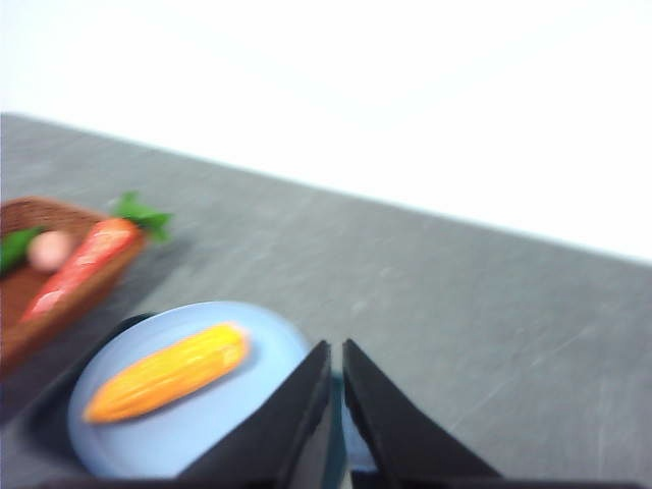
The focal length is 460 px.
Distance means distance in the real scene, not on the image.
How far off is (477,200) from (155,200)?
494 millimetres

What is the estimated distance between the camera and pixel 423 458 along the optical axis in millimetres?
69

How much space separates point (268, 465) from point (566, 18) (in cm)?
63.0

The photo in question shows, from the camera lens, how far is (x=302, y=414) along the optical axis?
8.2cm

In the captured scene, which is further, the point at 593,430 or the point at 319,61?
the point at 319,61

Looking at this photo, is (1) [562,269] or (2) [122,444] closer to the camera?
(2) [122,444]

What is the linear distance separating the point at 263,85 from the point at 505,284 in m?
0.465

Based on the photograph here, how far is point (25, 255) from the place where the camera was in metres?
0.542

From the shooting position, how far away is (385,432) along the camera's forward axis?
76 mm

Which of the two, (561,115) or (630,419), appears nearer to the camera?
(630,419)

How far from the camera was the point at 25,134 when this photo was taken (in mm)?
843

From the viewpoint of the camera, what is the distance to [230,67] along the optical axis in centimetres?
71.7

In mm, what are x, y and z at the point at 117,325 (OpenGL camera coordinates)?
(-229, -88, -489)

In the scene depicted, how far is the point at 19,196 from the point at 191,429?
1.627 feet

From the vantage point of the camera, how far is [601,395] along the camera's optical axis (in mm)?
476

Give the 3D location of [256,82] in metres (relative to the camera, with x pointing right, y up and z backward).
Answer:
(-0.121, 0.251, -0.716)

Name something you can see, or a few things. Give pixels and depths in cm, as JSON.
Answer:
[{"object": "corn", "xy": [168, 372], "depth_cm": 39.2}, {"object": "plate", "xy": [153, 434], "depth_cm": 38.6}]

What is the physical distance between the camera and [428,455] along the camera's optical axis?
0.070 meters
